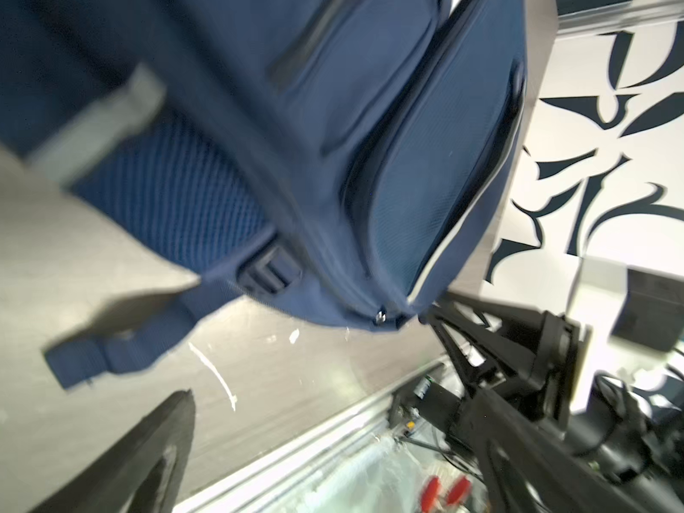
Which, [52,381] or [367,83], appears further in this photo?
[52,381]

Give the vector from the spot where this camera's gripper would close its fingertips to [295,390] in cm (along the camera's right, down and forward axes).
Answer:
(-4.2, 7.9, 19.6)

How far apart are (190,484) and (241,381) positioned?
0.261ft

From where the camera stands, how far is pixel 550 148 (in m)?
0.705

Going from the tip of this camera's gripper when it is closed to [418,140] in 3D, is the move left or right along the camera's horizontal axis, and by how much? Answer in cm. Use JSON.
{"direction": "right", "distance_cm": 4.6}

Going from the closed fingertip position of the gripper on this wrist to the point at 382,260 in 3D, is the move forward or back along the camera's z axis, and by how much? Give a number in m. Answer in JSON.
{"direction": "forward", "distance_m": 0.073}

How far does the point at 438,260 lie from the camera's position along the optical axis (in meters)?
0.224

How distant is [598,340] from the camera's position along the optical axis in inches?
7.33

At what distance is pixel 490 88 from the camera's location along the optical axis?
0.643ft

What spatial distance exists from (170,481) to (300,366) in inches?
8.26

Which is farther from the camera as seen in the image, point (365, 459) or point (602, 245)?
point (602, 245)

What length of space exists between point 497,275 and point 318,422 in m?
0.626

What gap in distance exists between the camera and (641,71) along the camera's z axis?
2.007ft

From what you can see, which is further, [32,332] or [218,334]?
[218,334]

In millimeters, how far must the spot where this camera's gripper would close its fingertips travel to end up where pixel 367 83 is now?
119

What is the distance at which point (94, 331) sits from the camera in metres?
0.150

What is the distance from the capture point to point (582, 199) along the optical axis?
26.36 inches

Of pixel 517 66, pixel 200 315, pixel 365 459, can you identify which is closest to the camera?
pixel 200 315

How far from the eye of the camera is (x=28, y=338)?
13.0cm

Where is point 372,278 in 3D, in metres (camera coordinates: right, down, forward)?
(0.018, 0.012, 0.174)

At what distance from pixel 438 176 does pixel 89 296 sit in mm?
209

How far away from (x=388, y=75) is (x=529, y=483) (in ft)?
0.458

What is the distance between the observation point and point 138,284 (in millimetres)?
159

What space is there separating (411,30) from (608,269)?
162 millimetres

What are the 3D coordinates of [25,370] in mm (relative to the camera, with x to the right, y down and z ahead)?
(-154, 52, 133)

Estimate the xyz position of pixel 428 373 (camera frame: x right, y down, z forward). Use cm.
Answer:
(16.1, 20.4, 55.4)

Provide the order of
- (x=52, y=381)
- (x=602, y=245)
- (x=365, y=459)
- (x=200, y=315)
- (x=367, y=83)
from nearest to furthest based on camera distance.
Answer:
(x=367, y=83) → (x=52, y=381) → (x=200, y=315) → (x=365, y=459) → (x=602, y=245)
